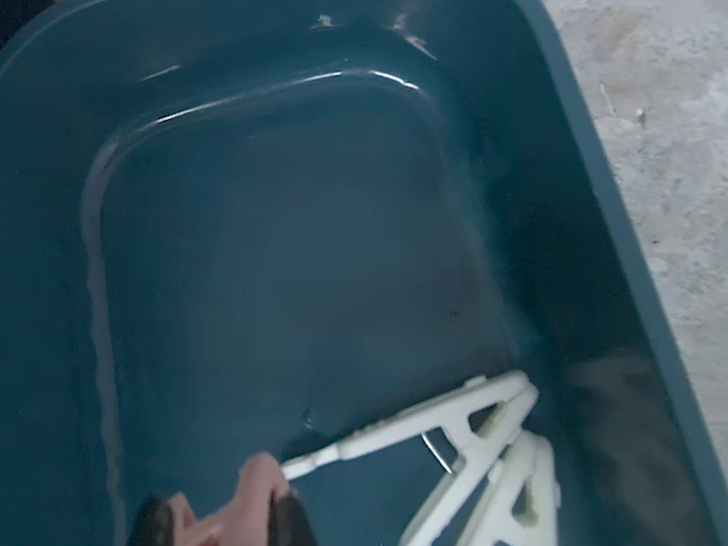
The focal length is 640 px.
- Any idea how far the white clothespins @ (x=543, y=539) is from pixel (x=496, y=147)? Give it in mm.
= 105
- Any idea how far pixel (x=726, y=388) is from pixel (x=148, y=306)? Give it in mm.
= 181
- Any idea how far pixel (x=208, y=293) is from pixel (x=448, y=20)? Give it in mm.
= 114
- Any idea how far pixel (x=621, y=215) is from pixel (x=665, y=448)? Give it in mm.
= 49
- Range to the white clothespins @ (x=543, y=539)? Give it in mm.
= 206
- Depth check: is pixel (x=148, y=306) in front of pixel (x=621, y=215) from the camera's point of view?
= No.
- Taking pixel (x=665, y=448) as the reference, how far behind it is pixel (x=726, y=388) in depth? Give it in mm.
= 58
